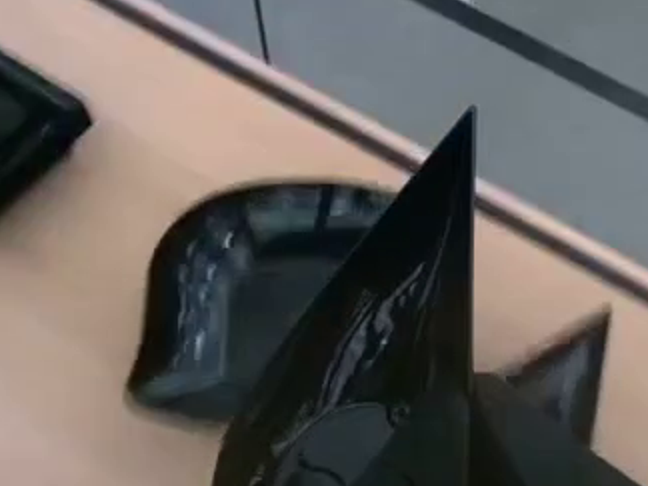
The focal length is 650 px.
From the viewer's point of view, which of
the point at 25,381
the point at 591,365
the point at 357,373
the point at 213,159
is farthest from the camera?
the point at 213,159

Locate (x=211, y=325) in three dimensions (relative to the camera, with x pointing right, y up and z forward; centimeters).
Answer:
(-3.4, -2.6, 20.5)

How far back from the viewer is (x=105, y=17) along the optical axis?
295 mm

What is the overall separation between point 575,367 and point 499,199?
9.4cm

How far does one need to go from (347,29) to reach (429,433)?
148.2cm

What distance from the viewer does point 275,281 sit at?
211 millimetres

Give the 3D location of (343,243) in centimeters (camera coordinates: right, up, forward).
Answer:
(0.7, 0.0, 21.4)

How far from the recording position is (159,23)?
0.30m

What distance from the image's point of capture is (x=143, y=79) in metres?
0.28

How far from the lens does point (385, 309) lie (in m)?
0.11

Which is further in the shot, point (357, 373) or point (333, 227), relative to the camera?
point (333, 227)

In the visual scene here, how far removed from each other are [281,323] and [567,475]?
0.476 feet

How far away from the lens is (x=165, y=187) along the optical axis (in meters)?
0.26

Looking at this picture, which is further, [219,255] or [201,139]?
[201,139]

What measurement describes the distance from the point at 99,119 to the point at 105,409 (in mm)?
116

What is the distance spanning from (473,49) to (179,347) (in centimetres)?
138.4

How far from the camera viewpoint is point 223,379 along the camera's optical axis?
0.20 metres

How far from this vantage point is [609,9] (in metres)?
1.53

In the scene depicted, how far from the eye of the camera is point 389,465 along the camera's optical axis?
0.229ft

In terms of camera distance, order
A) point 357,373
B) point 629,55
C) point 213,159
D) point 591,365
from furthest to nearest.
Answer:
point 629,55, point 213,159, point 591,365, point 357,373

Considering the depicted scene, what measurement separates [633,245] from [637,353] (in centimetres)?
111.8

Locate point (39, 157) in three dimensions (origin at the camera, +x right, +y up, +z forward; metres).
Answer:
(-0.097, 0.029, 0.239)
